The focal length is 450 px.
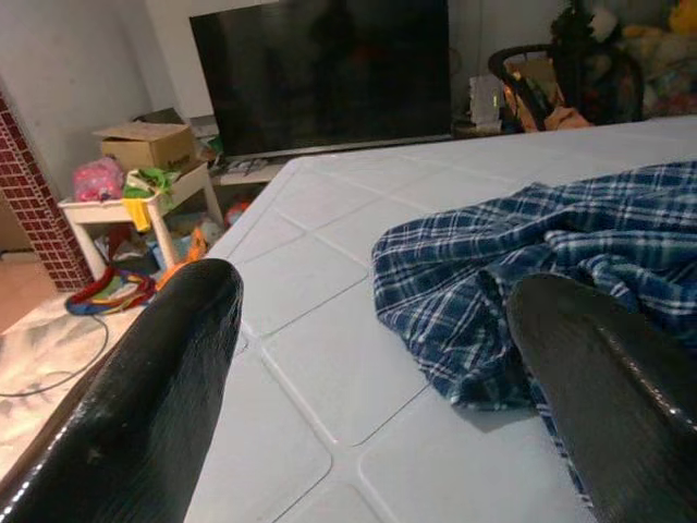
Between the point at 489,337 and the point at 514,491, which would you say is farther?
the point at 489,337

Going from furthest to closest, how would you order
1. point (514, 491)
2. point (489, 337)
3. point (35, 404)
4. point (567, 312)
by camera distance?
point (35, 404), point (489, 337), point (514, 491), point (567, 312)

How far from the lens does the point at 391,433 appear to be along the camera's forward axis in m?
0.22

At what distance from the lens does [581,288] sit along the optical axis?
0.280 feet

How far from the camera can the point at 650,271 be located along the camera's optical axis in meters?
0.22

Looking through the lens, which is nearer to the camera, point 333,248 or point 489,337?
point 489,337

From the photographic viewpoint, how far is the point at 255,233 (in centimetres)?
46.9

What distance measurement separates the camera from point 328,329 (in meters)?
0.30

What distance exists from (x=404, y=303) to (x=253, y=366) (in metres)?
0.10

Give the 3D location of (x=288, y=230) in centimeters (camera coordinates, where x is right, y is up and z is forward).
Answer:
(-6.9, 3.4, 46.5)

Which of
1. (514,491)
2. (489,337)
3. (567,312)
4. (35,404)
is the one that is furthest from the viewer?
(35,404)

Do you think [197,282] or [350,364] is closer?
[197,282]

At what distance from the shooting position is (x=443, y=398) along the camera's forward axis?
22.3cm

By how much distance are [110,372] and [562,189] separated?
13.45 inches

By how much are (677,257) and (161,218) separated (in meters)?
1.83

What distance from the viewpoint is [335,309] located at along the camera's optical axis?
322 millimetres

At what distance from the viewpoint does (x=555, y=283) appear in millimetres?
90

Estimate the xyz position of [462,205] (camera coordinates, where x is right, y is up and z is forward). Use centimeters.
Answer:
(11.5, 6.1, 46.9)

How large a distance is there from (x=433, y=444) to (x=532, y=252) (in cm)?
11.4

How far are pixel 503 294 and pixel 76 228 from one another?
2017mm

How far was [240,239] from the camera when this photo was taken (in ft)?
1.51

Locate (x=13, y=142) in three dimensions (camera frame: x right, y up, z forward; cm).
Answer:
(-124.7, 44.4, 161.7)

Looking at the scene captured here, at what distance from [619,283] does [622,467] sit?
6.27 inches
